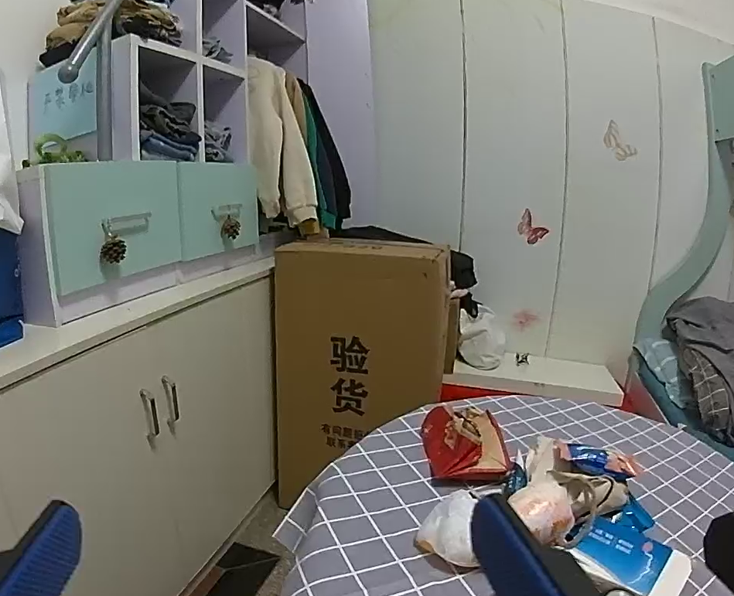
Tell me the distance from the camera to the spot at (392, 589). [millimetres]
306
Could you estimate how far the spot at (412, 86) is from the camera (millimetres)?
1727
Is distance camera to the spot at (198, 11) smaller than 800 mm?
No
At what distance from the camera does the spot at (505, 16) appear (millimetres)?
1579
